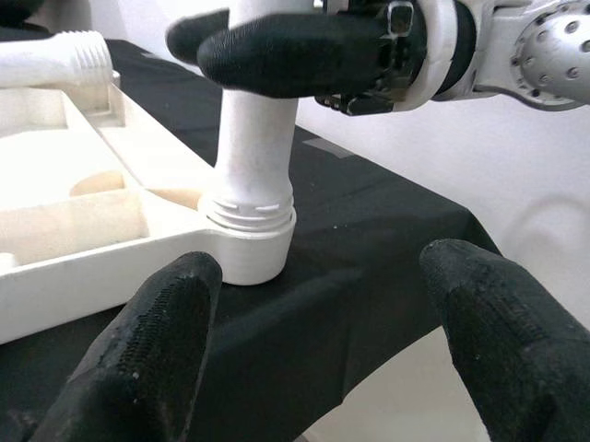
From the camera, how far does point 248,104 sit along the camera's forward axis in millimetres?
181

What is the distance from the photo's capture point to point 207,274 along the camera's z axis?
0.092 meters

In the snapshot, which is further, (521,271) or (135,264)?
(135,264)

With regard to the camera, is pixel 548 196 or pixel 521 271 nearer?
pixel 521 271

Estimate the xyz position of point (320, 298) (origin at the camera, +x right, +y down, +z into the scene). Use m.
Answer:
(0.014, 0.050, 0.240)

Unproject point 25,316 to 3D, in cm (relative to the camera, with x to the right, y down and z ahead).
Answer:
(-12.0, 4.2, 16.5)

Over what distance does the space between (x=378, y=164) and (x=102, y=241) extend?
0.324 m

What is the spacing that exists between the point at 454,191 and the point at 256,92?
314 mm

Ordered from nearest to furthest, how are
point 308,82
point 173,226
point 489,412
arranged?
1. point 489,412
2. point 308,82
3. point 173,226

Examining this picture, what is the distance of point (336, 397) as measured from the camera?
0.885ft

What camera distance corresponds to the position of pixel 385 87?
0.165 m

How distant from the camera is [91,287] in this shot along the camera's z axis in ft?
0.576

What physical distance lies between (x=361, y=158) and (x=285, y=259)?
0.822ft

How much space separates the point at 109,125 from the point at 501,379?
0.419m

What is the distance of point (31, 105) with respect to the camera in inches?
13.79

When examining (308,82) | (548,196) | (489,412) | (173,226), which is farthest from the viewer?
(548,196)

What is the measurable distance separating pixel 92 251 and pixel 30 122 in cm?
26.5

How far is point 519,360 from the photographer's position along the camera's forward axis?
2.41 inches

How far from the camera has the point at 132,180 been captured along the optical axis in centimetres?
22.2

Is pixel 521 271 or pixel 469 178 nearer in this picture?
pixel 521 271

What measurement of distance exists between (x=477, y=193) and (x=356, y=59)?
289mm

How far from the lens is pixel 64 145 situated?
0.341 meters

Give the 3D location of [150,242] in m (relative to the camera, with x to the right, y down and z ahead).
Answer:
(-0.071, 0.011, 0.182)
